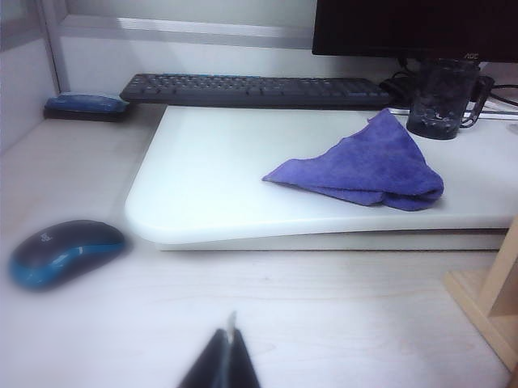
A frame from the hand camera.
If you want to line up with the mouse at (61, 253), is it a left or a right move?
left
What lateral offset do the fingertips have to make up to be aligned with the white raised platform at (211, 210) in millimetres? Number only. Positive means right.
-43
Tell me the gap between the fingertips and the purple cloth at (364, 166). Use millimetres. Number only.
303
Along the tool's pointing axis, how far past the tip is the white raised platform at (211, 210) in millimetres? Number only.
225
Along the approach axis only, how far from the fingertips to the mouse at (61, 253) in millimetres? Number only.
182
